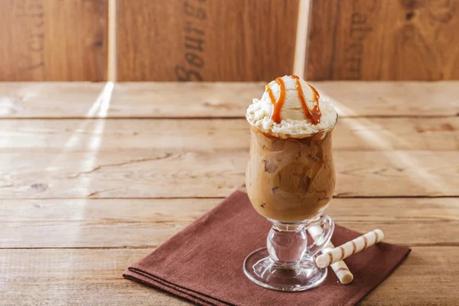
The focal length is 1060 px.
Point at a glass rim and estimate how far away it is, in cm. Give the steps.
Pixel: (291, 135)
Opposite edges: (251, 127), (333, 127)
Apparent span = 333 - 251 = 82 px
Physical span: about 6.8 cm
Depth = focal length * physical span / apparent span = 1060 * 6.8 / 82 = 87.9 cm
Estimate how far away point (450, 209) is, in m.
1.068
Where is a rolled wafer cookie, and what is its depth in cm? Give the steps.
Pixel: (349, 248)
Opposite edges: (316, 264), (382, 232)
Apparent span = sqrt((382 - 316)^2 + (264 - 232)^2) = 73 px
Physical span: about 6.6 cm
Depth = focal length * physical span / apparent span = 1060 * 6.6 / 73 = 95.8 cm
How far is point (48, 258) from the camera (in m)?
0.961
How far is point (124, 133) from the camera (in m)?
1.252
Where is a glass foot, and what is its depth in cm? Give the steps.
Pixel: (282, 272)
Opposite edges: (243, 266), (323, 279)
Apparent span = sqrt((323 - 243)^2 + (279 - 266)^2) = 81 px
Physical span: about 7.2 cm
Depth = focal length * physical span / apparent span = 1060 * 7.2 / 81 = 94.2 cm
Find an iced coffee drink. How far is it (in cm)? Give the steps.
Pixel: (290, 183)
Opposite edges: (288, 290), (291, 76)
Apparent span = sqrt((291 - 288)^2 + (290 - 76)^2) = 214 px
Physical span: about 18.3 cm
Depth = focal length * physical span / apparent span = 1060 * 18.3 / 214 = 90.6 cm
